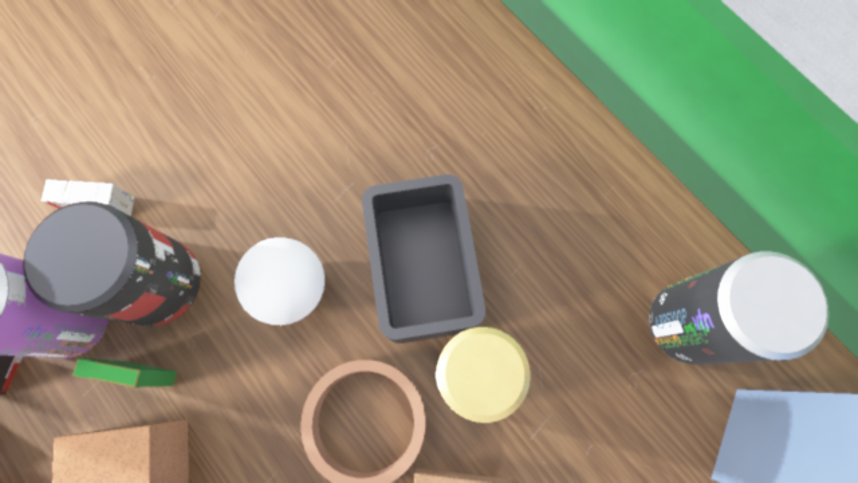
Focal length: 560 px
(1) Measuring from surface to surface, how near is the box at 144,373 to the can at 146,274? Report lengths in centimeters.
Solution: 3.0 cm
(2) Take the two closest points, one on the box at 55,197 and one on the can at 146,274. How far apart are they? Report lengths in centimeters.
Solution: 2.7 cm
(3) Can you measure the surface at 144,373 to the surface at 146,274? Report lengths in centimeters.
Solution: 7.5 cm
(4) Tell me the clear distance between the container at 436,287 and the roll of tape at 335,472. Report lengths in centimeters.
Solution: 1.8 cm
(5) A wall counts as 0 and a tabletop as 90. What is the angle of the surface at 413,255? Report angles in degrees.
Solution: 90 deg
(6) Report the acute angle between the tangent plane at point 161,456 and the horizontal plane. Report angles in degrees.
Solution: 90 deg
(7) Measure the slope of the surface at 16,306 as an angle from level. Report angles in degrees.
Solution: 90 deg
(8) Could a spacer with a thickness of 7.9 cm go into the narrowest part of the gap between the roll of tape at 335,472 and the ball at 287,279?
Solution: no
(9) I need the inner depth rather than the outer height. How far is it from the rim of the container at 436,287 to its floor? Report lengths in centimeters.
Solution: 4.6 cm
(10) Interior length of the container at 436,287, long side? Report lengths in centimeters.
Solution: 10.2 cm
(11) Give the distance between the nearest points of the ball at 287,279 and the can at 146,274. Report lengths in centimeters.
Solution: 4.1 cm
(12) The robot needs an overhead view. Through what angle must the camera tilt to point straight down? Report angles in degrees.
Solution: 14 deg
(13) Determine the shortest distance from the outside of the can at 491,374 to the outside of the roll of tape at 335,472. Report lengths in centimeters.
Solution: 1.6 cm
